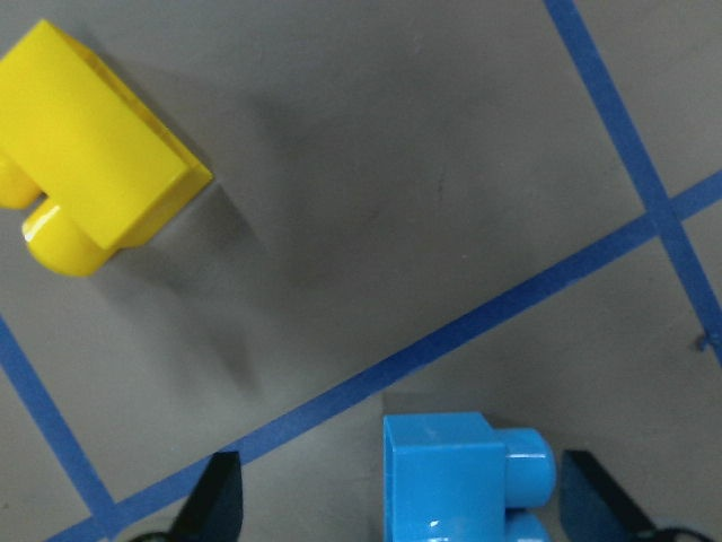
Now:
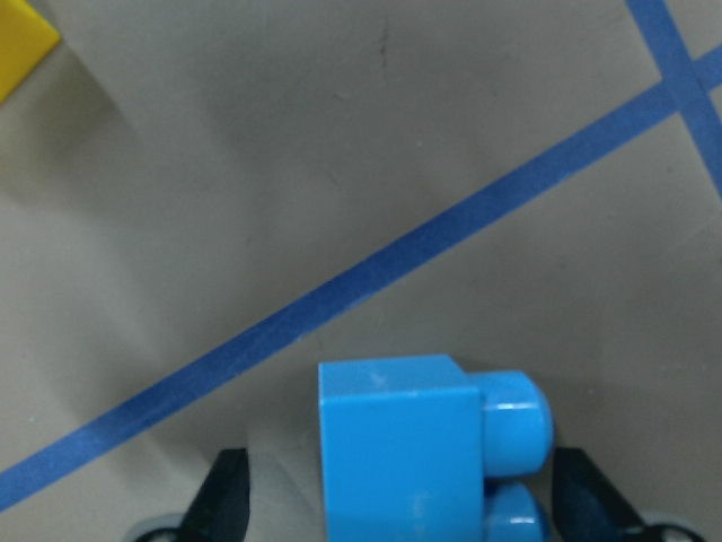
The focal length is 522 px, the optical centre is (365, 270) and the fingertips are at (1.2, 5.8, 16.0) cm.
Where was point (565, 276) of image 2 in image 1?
[570, 355]
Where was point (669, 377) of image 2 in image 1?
[647, 434]
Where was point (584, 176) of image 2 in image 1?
[586, 282]
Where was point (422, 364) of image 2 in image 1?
[461, 420]
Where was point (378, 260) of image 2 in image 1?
[430, 340]
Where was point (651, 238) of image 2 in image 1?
[635, 329]
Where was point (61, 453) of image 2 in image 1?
[191, 474]
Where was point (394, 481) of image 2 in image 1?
[442, 505]
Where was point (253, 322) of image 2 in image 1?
[337, 382]
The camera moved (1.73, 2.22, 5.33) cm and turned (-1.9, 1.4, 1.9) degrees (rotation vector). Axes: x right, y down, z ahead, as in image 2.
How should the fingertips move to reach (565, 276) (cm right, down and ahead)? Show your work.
Same point in image 1: (570, 355)
Lens distortion: small
Without the rotation = (570, 355) rotated by (1.9, -1.4, -1.9) degrees = (557, 330)
Parallax in y = 330 - 276 = 54 px
Pixels from centre = 330 - 270 = 60 px
Depth = (focal length × move down - pixels from centre × move ahead) / parallax = (522 × 2.22 - 60 × 5.33) / 54 = (1158.84 - 319.8) / 54 = 839.04 / 54 = 15.5 cm
Right of the camera = (x - centre x) × depth / focal length = (565 - 365) × 15.5 / 522 = 5.9 cm
Down from the camera = (y - centre y) × depth / focal length = (276 - 270) × 15.5 / 522 = 0.2 cm
Offset = (right, down, depth) - fingertips = (5.9, 0.2, 15.5) - (1.2, 5.8, 16.0) = (4.7, -5.6, -0.5) cm
If I closed now, would that point be between the fingertips? no
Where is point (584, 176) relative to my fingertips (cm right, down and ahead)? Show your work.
Same point in image 1: (586, 282)
Lens distortion: small
Without the rotation = (586, 282) rotated by (1.9, -1.4, -1.9) degrees = (571, 258)
Parallax in y = 258 - 176 = 82 px
Pixels from centre = 258 - 270 = -12 px
Depth = (focal length × move down - pixels from centre × move ahead) / parallax = (522 × 2.22 - (-12) × 5.33) / 82 = (1158.84 - (-63.96)) / 82 = 1222.8 / 82 = 14.9 cm
Right of the camera = (x - centre x) × depth / focal length = (584 - 365) × 14.9 / 522 = 6.3 cm
Down from the camera = (y - centre y) × depth / focal length = (176 - 270) × 14.9 / 522 = -2.7 cm
Offset = (right, down, depth) - fingertips = (6.3, -2.7, 14.9) - (1.2, 5.8, 16.0) = (5.1, -8.5, -1.1) cm
If I closed now, would that point be between the fingertips? no
